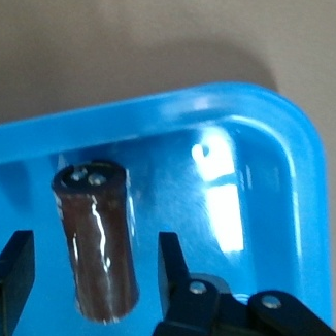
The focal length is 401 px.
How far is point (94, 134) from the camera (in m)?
0.133
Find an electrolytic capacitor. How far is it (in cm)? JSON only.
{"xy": [96, 240], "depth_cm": 14.5}
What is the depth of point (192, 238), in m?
0.184
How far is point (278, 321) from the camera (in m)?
0.099
